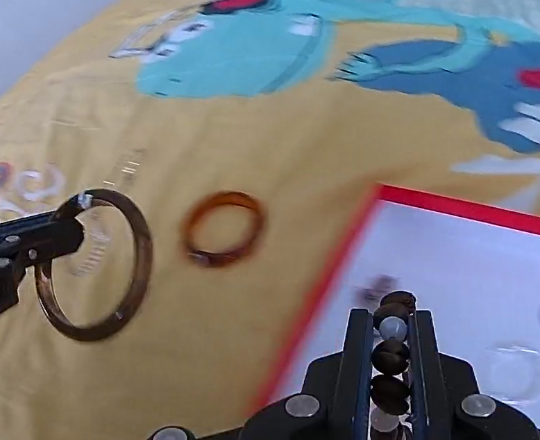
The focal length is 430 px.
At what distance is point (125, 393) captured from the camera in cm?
29.4

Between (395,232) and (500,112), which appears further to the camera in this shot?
(500,112)

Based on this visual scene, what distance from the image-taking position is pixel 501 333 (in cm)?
23.8

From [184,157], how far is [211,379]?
247mm

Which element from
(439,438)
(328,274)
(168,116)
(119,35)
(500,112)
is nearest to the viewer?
(439,438)

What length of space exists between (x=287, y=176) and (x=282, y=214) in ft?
0.147

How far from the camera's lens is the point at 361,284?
0.959 ft

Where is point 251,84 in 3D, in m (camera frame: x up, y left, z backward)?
(0.168, 0.028, -0.521)

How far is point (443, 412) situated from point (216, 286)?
27.7cm

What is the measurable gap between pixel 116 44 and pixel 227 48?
33.9 cm

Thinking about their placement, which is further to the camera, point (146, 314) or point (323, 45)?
point (323, 45)

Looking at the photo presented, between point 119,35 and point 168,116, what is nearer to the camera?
point 168,116

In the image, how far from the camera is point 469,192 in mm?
312

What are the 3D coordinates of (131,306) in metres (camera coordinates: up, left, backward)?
(-0.039, 0.066, -0.190)

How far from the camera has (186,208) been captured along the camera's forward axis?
0.401m

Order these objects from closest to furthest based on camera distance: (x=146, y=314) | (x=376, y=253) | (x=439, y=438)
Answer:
1. (x=439, y=438)
2. (x=376, y=253)
3. (x=146, y=314)

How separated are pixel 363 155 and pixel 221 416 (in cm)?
24.8

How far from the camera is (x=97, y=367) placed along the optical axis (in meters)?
0.314

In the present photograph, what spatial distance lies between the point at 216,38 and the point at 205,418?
1.915 feet

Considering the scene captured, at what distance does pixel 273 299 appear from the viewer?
30.9 cm

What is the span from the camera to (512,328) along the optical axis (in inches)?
9.32

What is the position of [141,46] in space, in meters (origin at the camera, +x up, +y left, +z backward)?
(0.319, 0.262, -0.747)

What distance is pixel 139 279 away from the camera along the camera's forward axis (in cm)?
19.2
